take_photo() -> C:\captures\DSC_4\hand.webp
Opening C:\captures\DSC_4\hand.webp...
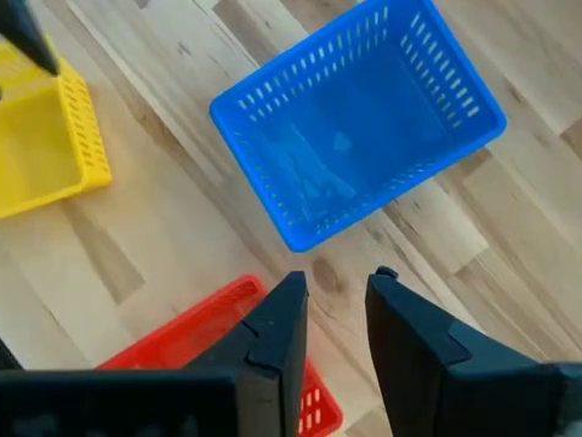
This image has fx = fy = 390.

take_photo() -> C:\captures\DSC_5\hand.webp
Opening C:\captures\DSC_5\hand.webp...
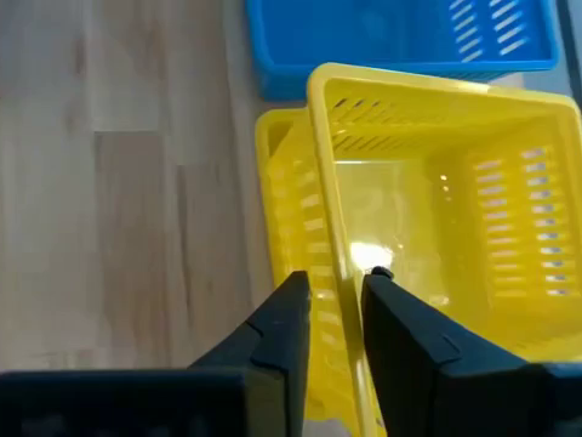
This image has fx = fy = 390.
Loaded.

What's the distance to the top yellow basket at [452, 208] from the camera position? ~23 cm
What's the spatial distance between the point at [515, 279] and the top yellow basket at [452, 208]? ~5 cm
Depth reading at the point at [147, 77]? ~24 cm
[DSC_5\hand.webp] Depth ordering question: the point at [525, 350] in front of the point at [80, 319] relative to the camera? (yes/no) yes
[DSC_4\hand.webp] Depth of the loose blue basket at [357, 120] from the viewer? ~29 cm
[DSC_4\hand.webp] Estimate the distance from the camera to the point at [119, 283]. ~32 cm
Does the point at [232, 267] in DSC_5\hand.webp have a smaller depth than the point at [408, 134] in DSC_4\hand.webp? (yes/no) yes
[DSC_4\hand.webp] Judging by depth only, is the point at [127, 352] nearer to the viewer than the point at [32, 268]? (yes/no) yes
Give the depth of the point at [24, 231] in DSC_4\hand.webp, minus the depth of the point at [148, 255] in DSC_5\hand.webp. 10 cm
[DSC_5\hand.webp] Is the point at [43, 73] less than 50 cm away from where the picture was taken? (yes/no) yes
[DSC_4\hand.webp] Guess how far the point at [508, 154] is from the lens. ~28 cm
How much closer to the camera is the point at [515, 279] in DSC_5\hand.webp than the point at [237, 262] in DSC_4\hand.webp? 10 cm
